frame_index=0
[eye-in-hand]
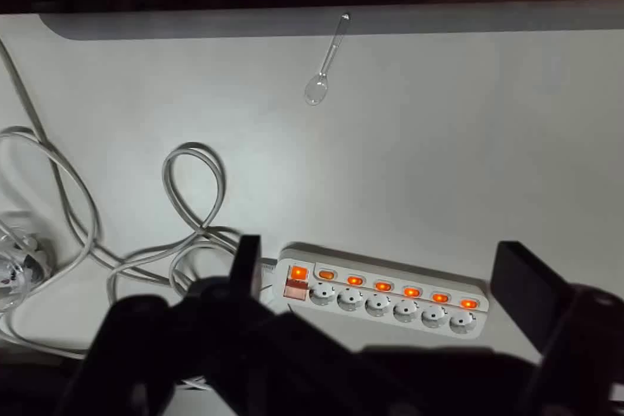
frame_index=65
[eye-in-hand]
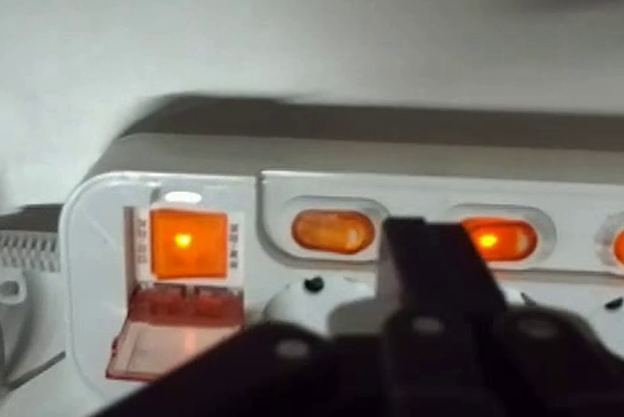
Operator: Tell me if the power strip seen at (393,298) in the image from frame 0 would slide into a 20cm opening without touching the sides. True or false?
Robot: true
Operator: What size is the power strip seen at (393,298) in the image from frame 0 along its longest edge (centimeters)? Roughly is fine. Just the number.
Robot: 32
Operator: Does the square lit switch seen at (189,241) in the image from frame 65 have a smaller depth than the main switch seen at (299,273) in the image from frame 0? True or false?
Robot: true
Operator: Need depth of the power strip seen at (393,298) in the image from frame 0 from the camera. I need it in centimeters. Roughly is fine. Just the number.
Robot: 64
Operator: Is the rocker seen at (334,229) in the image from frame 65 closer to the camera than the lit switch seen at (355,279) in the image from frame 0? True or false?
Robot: true
